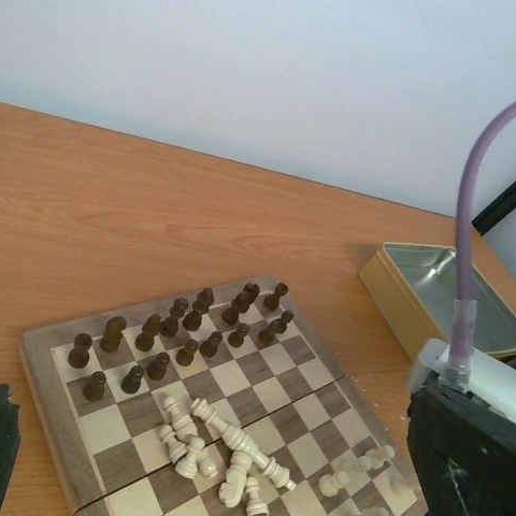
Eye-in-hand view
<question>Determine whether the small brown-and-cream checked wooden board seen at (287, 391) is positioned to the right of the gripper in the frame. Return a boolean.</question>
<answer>true</answer>
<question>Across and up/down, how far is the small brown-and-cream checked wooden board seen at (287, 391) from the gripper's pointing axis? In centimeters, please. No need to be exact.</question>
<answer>7 right and 21 down</answer>
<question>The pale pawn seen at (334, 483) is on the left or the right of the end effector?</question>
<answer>right</answer>
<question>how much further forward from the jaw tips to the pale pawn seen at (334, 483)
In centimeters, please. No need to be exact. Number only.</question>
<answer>16</answer>
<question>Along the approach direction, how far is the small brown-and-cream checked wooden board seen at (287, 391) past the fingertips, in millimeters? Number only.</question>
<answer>240</answer>
